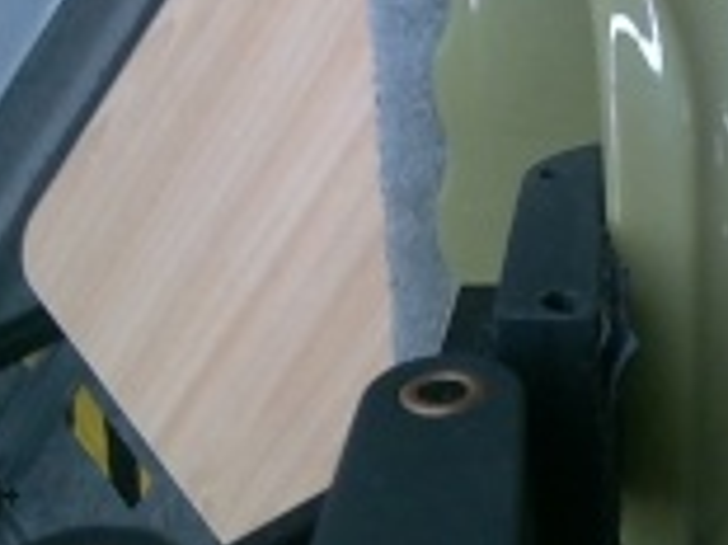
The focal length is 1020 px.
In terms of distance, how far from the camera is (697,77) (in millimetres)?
81

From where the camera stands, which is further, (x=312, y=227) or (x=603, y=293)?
(x=312, y=227)

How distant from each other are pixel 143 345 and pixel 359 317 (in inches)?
4.43

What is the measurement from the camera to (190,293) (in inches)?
17.24

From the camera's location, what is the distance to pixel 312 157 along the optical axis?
405 mm

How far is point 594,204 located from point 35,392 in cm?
159.0

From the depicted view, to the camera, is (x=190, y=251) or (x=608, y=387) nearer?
(x=608, y=387)

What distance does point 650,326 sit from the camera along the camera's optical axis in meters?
0.09

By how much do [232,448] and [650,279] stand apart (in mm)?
340

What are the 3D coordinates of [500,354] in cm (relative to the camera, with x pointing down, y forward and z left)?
(0.6, 7.7, -1.0)

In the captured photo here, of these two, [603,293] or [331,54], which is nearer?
[603,293]

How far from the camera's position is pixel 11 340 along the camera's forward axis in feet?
4.78

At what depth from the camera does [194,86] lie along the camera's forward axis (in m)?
0.45

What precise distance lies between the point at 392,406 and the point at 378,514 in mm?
11

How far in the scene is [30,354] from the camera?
1482mm

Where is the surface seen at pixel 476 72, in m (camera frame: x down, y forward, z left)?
(-0.021, 0.105, -0.012)

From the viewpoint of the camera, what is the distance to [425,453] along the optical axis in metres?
0.07
